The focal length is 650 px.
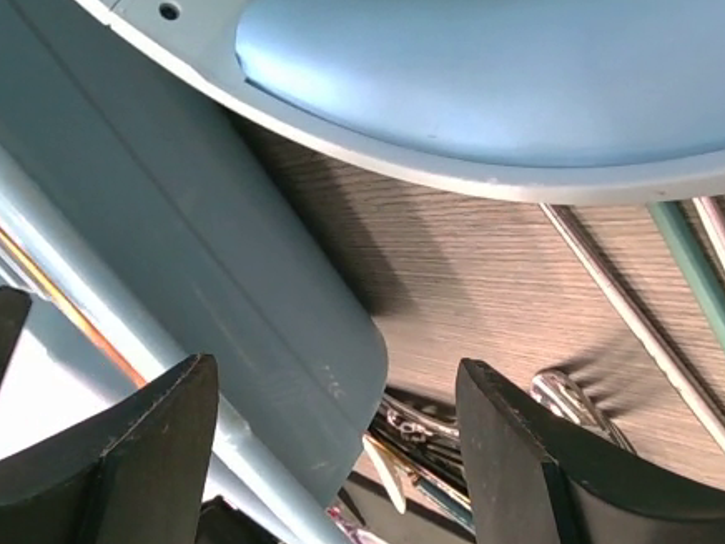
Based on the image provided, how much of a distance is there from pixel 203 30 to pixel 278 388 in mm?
97

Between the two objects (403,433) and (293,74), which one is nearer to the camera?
(293,74)

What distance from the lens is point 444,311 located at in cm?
24.4

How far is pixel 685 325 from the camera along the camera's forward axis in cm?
16.7

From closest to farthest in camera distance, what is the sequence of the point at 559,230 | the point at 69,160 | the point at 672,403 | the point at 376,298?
1. the point at 69,160
2. the point at 559,230
3. the point at 672,403
4. the point at 376,298

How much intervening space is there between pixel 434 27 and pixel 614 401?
5.85 inches

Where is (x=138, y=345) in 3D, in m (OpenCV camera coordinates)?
(-0.050, 0.016, 0.144)

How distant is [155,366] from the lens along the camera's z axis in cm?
14.6

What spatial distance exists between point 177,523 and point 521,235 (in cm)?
12.0

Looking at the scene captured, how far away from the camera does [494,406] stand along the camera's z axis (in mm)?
108

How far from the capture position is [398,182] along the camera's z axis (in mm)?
207

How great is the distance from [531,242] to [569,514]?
4.72 inches

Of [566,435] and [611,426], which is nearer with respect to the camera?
[566,435]

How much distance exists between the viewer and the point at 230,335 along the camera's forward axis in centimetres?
17.4

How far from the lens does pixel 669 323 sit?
0.559 feet

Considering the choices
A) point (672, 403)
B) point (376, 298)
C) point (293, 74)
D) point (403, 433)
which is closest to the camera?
point (293, 74)

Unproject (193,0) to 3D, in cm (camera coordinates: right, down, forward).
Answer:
(-3.4, -5.5, 13.2)

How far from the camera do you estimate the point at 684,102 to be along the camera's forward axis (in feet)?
0.278

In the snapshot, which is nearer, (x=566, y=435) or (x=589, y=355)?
(x=566, y=435)

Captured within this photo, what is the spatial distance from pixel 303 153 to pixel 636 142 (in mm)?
154

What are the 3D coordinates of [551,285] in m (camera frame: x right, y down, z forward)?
(0.055, 0.004, 0.191)

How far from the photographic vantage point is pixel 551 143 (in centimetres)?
10.2

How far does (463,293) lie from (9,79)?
0.491 ft
